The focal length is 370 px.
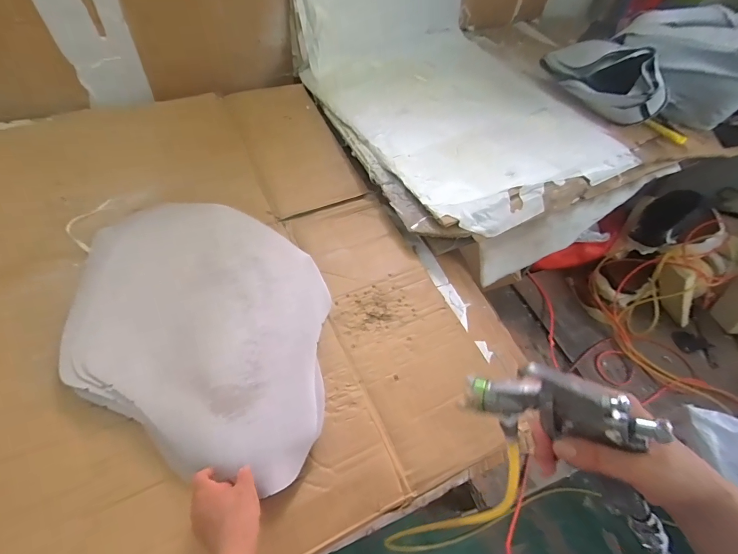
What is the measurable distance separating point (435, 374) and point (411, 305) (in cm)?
14.1

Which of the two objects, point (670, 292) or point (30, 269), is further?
point (670, 292)

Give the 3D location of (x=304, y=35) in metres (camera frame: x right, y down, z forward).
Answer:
(-0.179, -0.674, 1.036)

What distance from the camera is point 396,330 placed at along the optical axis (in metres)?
0.708

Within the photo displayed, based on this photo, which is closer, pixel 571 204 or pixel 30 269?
pixel 30 269

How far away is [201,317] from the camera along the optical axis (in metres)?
0.620

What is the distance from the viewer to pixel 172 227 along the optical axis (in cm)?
72.8

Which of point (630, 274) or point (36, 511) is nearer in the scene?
point (36, 511)

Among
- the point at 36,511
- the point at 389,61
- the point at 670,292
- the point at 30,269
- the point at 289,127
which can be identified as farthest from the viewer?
the point at 670,292

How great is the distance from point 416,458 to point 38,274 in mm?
740

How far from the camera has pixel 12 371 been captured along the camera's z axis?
566 millimetres

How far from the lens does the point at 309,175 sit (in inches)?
35.83

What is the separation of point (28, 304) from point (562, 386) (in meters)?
0.812

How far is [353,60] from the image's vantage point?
108.3 cm

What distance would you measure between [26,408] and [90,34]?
88.0 cm

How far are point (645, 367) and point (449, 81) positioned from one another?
1.249 m

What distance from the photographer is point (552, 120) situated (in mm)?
909

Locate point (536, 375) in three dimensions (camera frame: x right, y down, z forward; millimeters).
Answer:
(129, 75, 285)

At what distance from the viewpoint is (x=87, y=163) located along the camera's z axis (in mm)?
831

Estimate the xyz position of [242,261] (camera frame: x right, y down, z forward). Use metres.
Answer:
(-0.237, -0.029, 0.694)

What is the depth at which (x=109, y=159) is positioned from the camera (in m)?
0.848

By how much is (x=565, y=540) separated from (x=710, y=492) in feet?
3.713

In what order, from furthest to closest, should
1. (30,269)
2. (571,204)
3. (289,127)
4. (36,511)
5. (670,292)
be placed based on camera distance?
(670,292) → (289,127) → (571,204) → (30,269) → (36,511)
